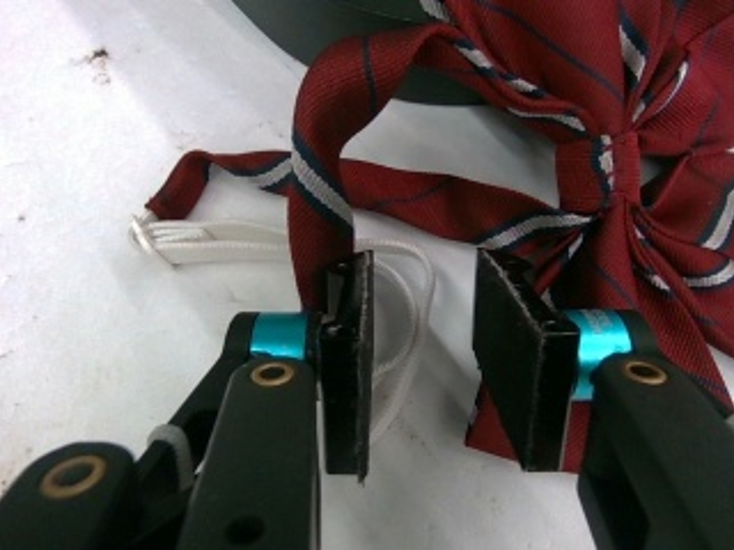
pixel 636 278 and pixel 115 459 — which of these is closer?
pixel 115 459

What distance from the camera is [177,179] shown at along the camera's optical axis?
11.8 cm

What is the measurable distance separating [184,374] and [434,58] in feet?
0.290

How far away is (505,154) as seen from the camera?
0.424ft

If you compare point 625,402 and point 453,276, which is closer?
point 625,402

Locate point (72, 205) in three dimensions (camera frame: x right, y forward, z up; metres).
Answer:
(-0.077, 0.130, 0.018)

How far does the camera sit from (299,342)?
0.076 metres

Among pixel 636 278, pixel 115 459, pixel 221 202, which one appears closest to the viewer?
pixel 115 459

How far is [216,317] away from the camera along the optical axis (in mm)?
120

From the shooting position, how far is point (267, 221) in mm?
127

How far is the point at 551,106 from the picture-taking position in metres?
0.101

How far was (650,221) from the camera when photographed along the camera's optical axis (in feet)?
0.343

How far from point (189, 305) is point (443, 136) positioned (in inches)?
3.07

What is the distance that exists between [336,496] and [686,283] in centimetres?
9.2

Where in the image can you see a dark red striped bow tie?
(631,147)

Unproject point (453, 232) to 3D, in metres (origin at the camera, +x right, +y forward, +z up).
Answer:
(0.020, 0.116, 0.010)

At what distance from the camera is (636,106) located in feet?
0.339

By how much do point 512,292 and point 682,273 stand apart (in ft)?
0.194
